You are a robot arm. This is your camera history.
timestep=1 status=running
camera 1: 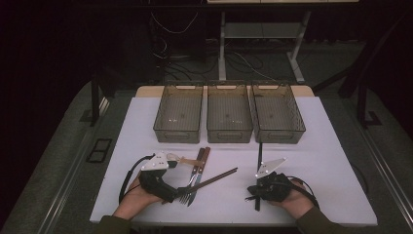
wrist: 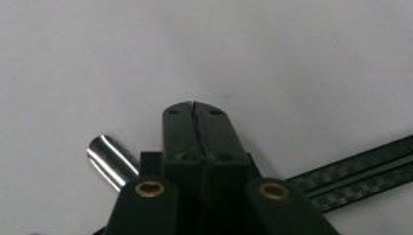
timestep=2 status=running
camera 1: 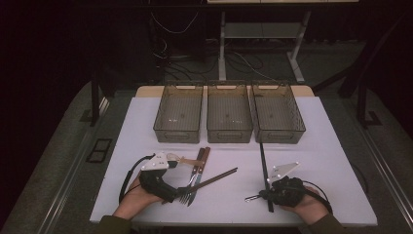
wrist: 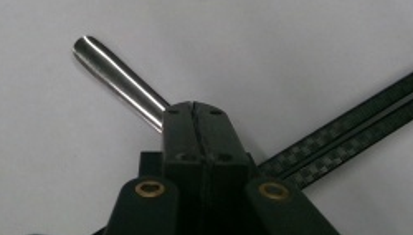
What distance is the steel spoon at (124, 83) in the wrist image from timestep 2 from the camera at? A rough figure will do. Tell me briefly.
The depth is 116 mm.
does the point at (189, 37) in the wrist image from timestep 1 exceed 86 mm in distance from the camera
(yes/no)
yes
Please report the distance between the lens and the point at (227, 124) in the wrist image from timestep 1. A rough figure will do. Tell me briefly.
About 88 mm from the camera.
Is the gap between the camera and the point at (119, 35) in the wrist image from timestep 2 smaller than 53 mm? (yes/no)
no
